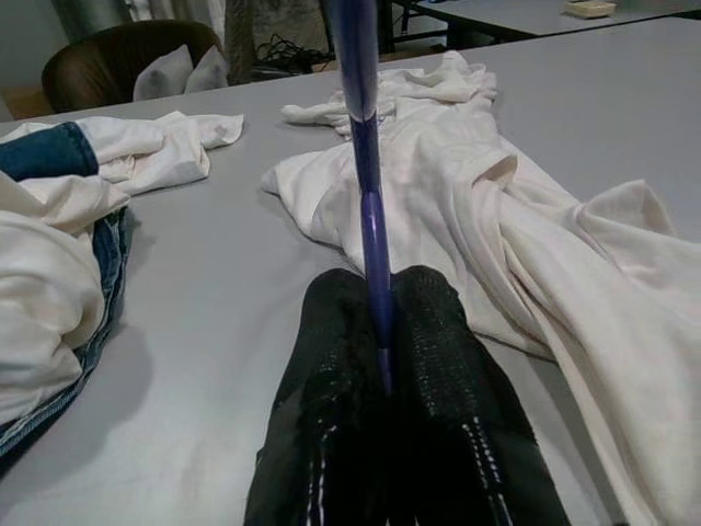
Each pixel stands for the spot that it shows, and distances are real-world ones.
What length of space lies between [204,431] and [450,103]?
1.314 feet

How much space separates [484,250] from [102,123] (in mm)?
439

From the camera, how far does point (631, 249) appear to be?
0.201 meters

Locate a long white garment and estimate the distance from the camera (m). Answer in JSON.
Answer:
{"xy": [482, 186], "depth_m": 0.243}

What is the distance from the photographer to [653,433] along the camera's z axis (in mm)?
139

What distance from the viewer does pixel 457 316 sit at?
0.077 m

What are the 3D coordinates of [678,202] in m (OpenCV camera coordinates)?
(0.202, -0.039, 0.270)

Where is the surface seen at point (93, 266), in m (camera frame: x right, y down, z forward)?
(-0.131, 0.001, 0.226)

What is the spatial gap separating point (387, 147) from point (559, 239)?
15.1 cm

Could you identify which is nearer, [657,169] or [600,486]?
[600,486]

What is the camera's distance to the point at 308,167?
34.8 centimetres

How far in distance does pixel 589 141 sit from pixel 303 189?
9.32 inches

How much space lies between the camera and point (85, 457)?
180 millimetres

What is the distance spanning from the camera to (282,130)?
492 mm

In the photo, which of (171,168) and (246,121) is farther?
(246,121)

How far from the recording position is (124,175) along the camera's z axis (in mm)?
409

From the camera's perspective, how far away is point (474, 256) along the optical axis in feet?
0.702

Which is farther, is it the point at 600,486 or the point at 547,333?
the point at 547,333
